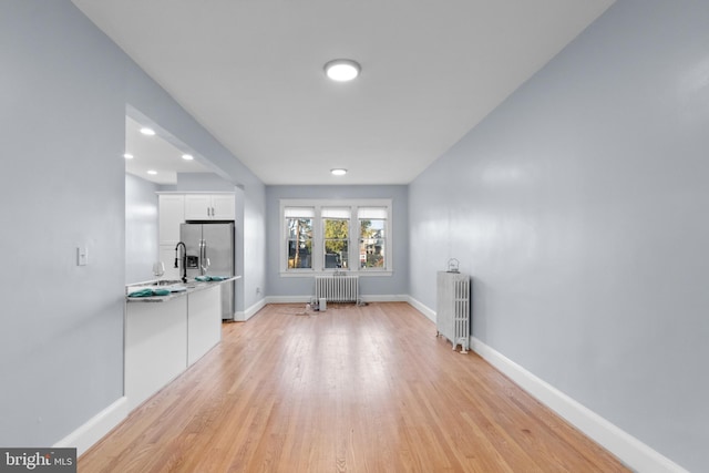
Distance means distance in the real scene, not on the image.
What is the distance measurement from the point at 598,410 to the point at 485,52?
2583 mm

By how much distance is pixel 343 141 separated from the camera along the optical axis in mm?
4809

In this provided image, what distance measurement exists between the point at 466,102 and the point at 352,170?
3217 millimetres

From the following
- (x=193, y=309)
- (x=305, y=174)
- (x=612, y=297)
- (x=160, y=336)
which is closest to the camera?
(x=612, y=297)

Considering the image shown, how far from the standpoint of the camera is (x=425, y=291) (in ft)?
21.7

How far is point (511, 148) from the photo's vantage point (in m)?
3.42

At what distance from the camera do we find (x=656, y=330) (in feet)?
6.19

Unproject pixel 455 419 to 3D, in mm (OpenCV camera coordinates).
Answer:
(748, 1349, 2625)

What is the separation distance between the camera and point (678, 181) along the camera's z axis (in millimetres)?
1769

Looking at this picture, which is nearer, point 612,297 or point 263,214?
point 612,297

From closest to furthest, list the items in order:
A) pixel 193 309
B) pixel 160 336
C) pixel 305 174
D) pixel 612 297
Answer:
1. pixel 612 297
2. pixel 160 336
3. pixel 193 309
4. pixel 305 174

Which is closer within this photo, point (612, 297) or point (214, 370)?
point (612, 297)

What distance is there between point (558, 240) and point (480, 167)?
1.67 m

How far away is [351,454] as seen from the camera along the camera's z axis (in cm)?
218

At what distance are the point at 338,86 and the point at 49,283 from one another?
254 cm

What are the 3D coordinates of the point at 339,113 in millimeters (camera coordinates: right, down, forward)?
(-160, -1318, 3812)

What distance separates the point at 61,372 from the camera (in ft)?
6.59

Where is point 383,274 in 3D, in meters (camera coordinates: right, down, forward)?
(0.68, 0.87, 8.20)

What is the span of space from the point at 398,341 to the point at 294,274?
3862mm

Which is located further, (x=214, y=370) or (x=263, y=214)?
(x=263, y=214)

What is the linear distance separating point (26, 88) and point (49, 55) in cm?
28

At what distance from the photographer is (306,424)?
2.55 meters

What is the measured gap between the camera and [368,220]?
8289mm
